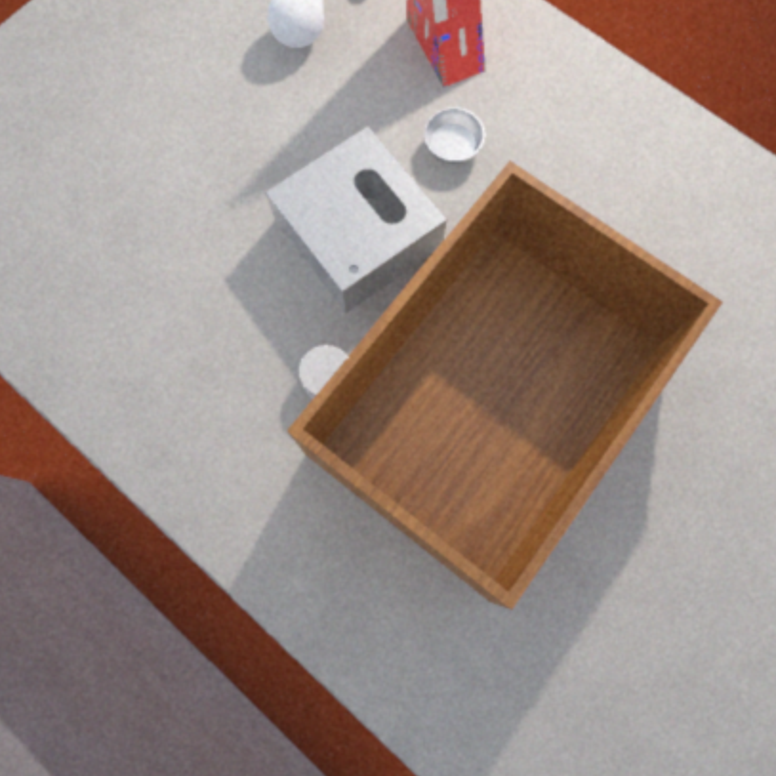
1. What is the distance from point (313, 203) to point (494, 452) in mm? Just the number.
241
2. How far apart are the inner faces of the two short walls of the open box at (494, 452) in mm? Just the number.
235
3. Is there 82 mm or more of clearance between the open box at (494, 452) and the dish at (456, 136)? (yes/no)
No
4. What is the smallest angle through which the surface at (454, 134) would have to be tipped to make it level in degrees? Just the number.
2
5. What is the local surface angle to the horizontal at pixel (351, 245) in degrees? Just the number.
0
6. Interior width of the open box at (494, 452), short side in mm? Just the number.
163
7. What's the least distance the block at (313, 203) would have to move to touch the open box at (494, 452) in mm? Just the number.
21
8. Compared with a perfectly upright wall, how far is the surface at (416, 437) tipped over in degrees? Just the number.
90
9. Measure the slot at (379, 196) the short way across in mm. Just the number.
23
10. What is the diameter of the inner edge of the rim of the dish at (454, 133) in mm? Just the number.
49
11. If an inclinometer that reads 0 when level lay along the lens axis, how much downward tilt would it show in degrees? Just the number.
77
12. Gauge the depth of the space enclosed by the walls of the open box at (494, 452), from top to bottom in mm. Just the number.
99
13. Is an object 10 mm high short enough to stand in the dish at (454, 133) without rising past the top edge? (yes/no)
Yes
